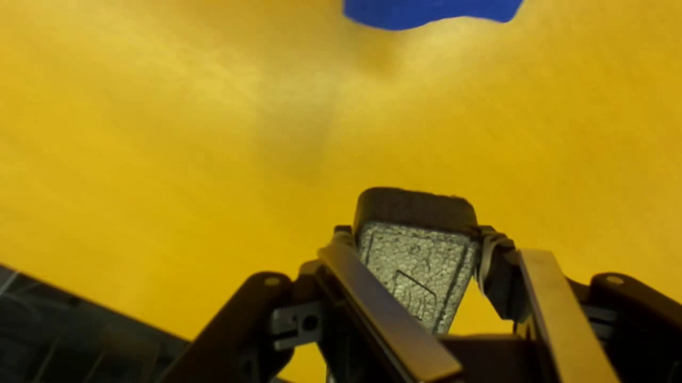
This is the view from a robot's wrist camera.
- Tell me the distance from the camera to the block at (416, 256). Give it in mm. No need to be exact. Format: JSON
- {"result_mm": 155}
- How far away does pixel (616, 213) sit from the point where this was shot? Give it in mm. No need to be exact. Format: JSON
- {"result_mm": 402}
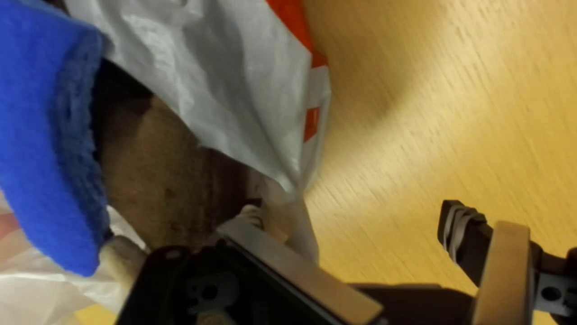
- Tell me the distance from the camera to pixel (479, 255). Give it in mm. No need to be exact. Format: JSON
- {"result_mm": 130}
- How far away does the white bag at (243, 81) sit from the point where this was shot? Give it in mm. No need to be exact. Format: JSON
- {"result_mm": 144}
